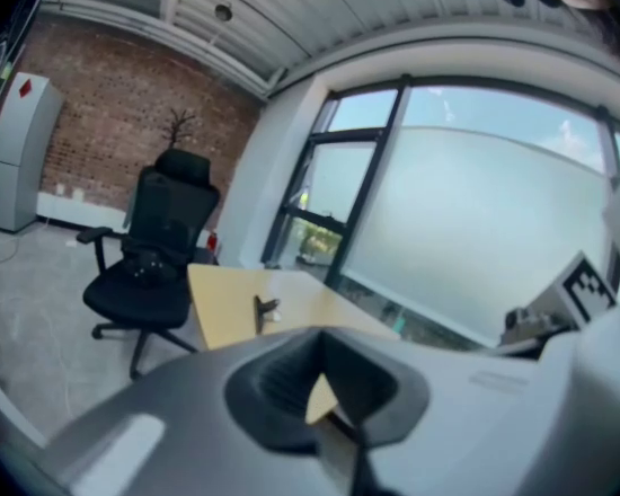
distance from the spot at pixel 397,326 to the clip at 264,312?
about 95 cm
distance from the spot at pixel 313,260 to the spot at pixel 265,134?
about 174 cm
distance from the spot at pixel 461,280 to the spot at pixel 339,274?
about 81 cm
